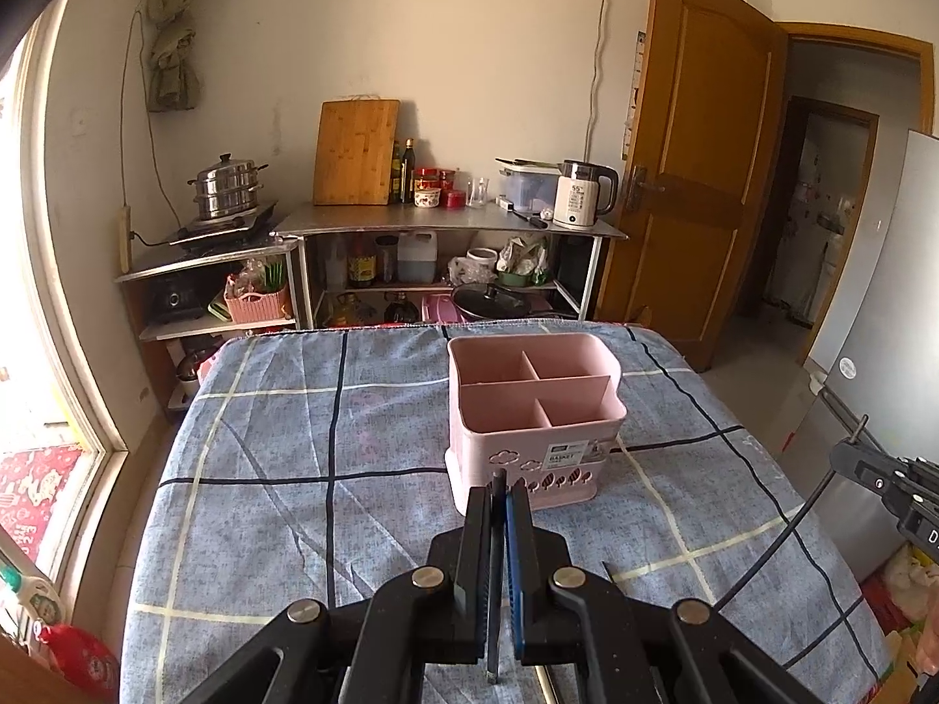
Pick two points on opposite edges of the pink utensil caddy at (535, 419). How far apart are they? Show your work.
Actual size ≈ 17.1 cm
Edges: (533, 334), (538, 509)
Size in pixels = sqrt((538 - 533)^2 + (509 - 334)^2) = 175 px
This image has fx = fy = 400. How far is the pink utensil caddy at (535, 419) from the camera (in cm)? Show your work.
Depth = focal length * actual size / size in pixels = 400 * 17.1 / 175 = 39.1 cm
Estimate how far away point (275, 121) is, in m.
1.11
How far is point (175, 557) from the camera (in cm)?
26.4
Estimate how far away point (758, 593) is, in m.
0.30
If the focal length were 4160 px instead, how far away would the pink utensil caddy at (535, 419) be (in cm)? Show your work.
Depth = focal length * actual size / size in pixels = 4160 * 17.1 / 175 = 406.5 cm
